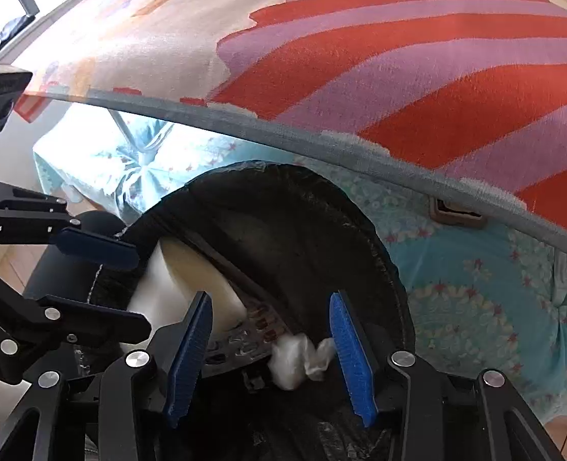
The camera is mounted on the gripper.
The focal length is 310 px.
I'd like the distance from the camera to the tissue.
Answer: 0.262 metres
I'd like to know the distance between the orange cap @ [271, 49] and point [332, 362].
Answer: not in frame
